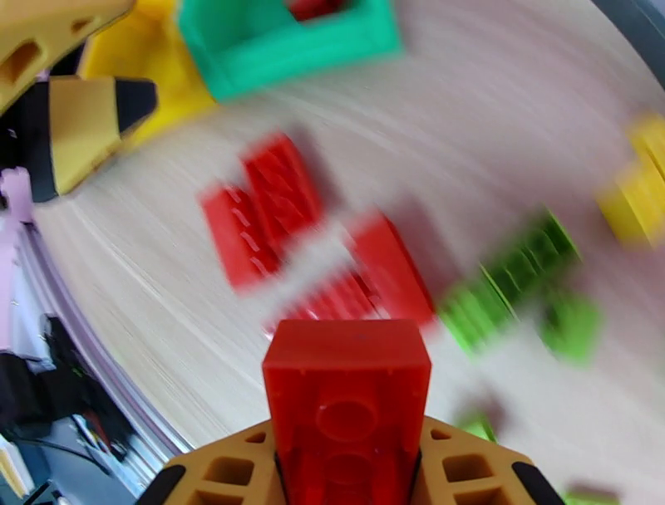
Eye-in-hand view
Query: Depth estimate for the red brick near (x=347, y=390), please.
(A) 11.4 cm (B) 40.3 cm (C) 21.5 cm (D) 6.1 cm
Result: (D) 6.1 cm
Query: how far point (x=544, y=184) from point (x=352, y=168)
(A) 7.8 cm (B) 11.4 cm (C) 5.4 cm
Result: (B) 11.4 cm
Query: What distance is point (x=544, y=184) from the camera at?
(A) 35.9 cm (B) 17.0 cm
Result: (B) 17.0 cm
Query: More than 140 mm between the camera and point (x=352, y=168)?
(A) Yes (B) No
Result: (A) Yes
